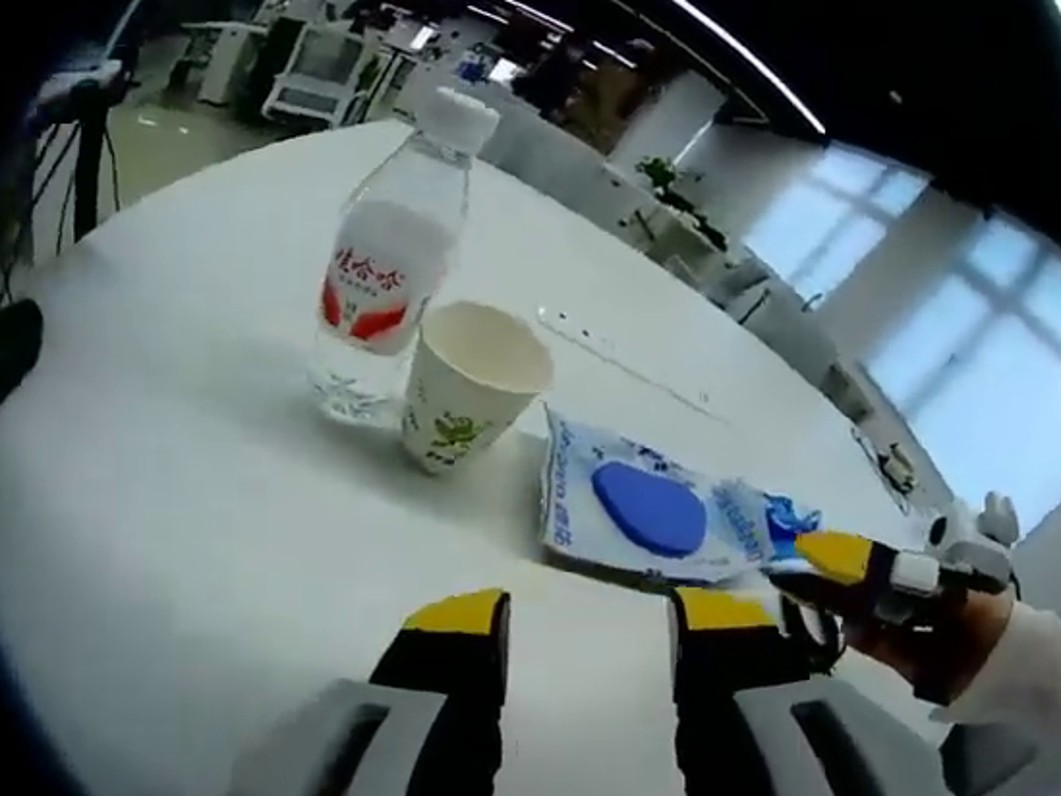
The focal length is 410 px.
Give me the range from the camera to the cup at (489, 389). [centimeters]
I'd say 17.7 centimeters.
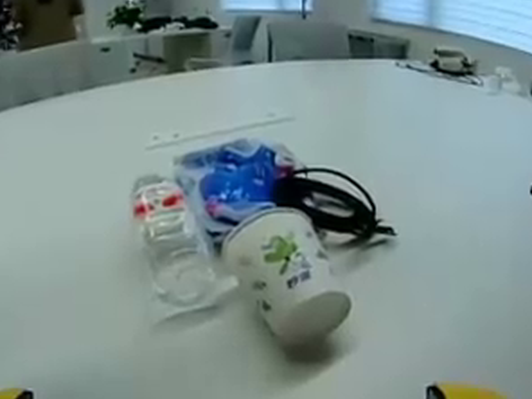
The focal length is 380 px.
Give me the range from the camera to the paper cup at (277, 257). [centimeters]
I'd say 24.5 centimeters.
